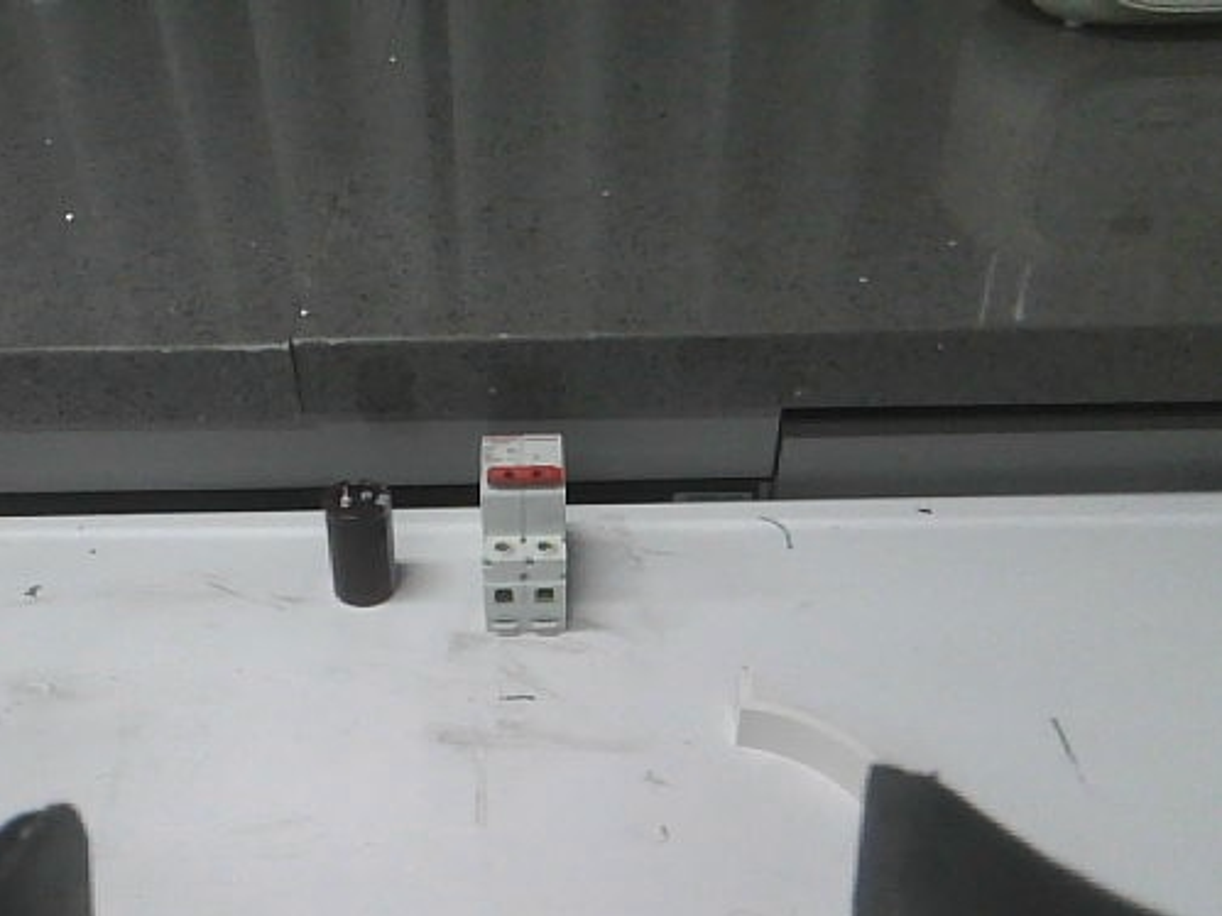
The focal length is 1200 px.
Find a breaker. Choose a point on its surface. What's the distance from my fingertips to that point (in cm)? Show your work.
Where the fingertips would meet: at (490, 890), depth ≈ 11.7 cm
Breaker: at (520, 471), depth ≈ 49.7 cm
Ahead = object depth - fingertip depth = 49.7 - 11.7 = 38.0 cm
Right of the fingertips ≈ 2.2 cm
Down from the fingertips ≈ -6.8 cm
Total distance = √(ahead² + right² + down²) = √(38.0² + 2.2² + (-6.8)²) = 38.7 cm
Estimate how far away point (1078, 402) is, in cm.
54.3
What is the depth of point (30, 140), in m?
0.765
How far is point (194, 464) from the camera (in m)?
0.596
